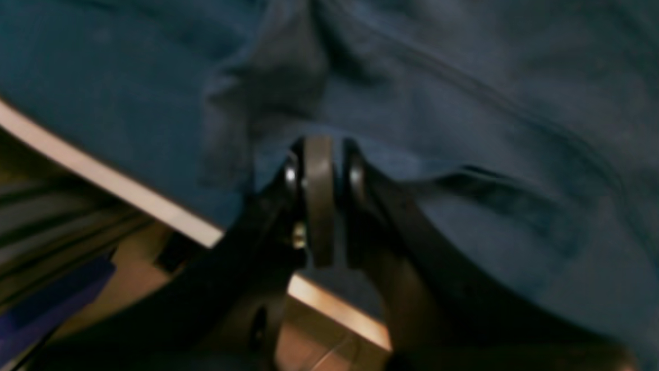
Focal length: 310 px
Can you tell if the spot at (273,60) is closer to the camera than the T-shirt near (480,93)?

Yes

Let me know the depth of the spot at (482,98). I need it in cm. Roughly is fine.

About 12 cm

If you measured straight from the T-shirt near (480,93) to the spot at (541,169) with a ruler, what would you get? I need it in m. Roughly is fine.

About 0.04 m

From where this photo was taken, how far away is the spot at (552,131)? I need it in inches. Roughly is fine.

About 5 in

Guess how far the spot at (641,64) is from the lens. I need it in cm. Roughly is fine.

About 12 cm

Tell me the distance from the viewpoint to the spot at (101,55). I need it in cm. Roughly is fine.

About 12 cm

